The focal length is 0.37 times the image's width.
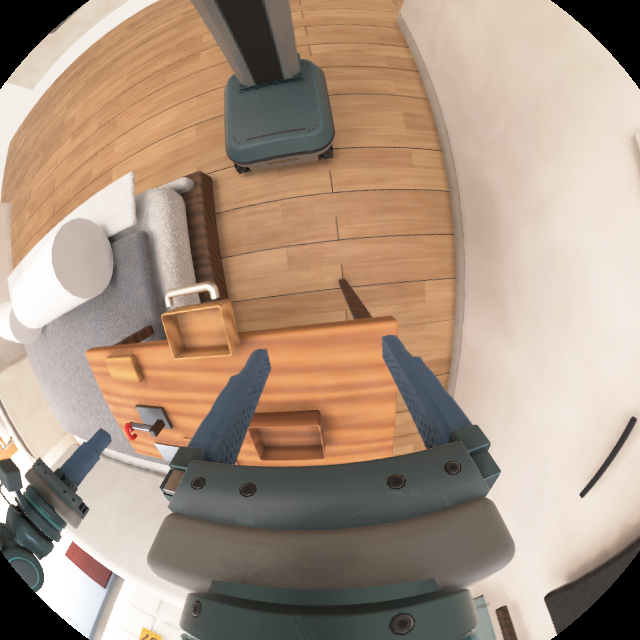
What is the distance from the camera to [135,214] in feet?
2.025

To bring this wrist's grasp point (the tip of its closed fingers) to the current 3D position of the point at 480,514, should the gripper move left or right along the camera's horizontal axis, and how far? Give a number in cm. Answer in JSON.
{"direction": "right", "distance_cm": 3.0}

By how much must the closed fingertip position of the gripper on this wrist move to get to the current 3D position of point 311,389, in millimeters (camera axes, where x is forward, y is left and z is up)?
(291, 21, -114)

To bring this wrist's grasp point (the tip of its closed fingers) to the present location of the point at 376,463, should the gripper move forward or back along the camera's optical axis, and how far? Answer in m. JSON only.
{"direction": "back", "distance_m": 0.114}

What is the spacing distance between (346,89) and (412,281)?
1138 mm

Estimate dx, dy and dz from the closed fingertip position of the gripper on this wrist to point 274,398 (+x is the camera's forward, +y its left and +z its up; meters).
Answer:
(0.300, 0.097, -0.138)

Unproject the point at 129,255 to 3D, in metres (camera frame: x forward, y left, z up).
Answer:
(0.662, 0.708, 0.240)

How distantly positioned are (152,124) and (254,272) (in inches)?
49.60

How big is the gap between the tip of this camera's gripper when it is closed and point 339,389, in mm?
314

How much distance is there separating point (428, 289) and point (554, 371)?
77.9 cm

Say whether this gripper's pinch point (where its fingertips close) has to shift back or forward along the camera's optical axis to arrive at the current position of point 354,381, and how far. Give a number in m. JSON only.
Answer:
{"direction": "forward", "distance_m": 0.285}

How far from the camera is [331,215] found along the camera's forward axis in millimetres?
1074

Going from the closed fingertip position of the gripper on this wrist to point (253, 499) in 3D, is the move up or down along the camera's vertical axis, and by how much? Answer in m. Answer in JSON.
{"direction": "down", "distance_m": 0.020}

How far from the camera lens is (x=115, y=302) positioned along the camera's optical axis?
2.349ft

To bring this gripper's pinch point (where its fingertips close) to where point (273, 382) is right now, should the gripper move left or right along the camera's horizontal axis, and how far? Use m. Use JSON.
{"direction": "left", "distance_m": 0.096}

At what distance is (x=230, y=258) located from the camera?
1.138 meters

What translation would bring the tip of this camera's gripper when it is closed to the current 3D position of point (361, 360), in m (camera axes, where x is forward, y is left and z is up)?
(0.271, -0.074, -0.052)

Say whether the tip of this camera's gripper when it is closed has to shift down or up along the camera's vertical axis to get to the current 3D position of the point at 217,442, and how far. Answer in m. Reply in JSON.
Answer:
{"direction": "down", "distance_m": 0.024}

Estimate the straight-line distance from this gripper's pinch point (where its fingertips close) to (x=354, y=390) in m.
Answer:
0.321

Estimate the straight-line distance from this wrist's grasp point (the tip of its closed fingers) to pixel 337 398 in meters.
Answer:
0.329
